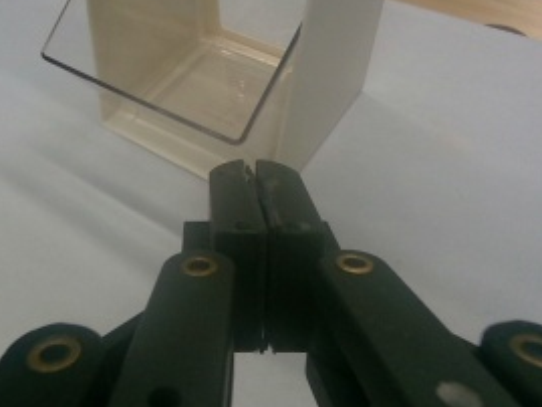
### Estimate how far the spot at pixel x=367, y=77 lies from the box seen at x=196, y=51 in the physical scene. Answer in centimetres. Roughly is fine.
13 centimetres

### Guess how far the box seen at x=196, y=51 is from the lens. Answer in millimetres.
334 millimetres

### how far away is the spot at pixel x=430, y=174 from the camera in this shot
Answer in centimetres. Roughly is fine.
28 centimetres

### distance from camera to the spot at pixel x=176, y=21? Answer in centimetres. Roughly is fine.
31 centimetres

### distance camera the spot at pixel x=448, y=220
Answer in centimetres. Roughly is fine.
26 centimetres

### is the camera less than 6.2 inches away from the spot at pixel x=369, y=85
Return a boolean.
False

